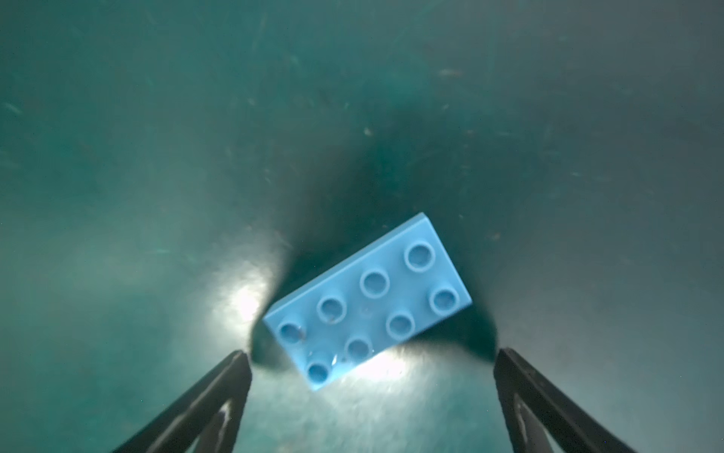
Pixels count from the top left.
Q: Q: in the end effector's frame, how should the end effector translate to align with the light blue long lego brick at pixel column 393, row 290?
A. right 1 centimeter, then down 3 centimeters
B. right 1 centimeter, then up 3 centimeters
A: B
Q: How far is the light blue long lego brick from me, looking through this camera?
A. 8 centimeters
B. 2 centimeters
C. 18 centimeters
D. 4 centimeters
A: A
